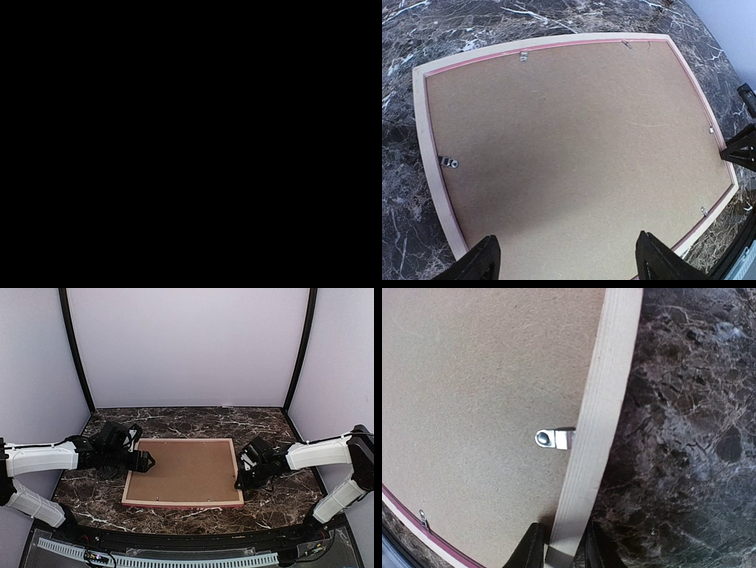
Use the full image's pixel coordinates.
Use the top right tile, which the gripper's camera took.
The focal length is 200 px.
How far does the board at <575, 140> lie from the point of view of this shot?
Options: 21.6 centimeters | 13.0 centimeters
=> 21.6 centimeters
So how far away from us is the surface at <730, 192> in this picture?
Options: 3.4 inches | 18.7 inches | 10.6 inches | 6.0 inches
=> 10.6 inches
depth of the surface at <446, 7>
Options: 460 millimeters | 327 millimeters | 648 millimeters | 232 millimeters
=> 232 millimeters
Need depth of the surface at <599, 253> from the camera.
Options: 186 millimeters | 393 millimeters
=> 186 millimeters
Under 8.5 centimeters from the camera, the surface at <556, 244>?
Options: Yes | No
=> No
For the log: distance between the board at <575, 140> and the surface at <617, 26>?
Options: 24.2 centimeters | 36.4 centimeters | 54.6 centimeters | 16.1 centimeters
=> 24.2 centimeters
